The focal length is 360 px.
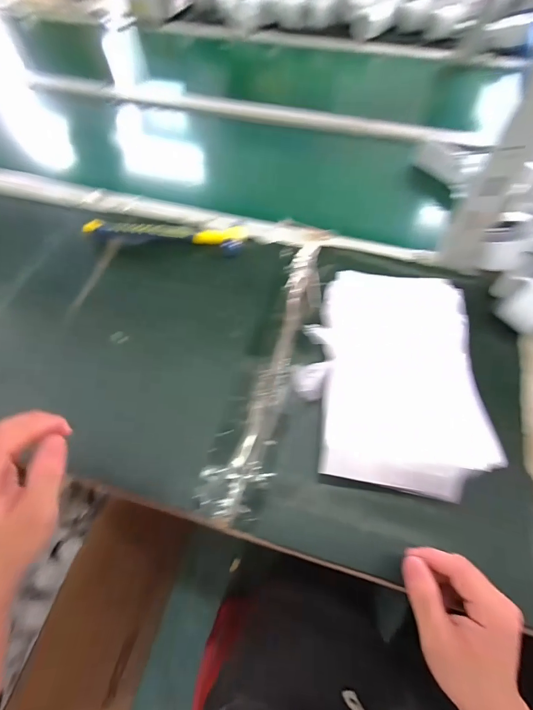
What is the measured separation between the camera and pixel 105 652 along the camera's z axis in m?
0.656

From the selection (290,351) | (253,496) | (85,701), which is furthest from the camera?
(85,701)

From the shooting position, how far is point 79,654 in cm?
56.1

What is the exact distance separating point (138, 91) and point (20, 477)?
195.1cm

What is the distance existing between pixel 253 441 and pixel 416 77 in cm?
104.5

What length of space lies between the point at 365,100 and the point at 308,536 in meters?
1.152

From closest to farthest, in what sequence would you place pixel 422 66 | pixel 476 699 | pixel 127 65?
pixel 476 699
pixel 422 66
pixel 127 65

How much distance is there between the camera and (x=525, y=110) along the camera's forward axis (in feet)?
1.151

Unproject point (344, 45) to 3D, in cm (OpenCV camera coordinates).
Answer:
(20.1, -79.6, 92.1)

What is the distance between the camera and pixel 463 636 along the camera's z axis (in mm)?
270

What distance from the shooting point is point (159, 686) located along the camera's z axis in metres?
0.890

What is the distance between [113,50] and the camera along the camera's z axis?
147.7cm

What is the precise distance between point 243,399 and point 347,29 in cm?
101.0

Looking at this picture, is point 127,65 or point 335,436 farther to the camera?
point 127,65

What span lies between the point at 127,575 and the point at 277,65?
5.067 ft

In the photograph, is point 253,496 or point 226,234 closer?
point 253,496

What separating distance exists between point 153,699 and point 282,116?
139.3 centimetres

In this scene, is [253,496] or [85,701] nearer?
[253,496]

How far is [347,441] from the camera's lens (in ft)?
1.207

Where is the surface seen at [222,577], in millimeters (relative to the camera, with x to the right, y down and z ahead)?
(-124, 626, 1009)

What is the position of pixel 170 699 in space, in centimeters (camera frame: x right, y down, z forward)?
(-23.5, 84.3, 87.7)

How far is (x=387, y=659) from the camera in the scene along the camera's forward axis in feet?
1.469

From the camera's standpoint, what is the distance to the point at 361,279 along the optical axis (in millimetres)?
445
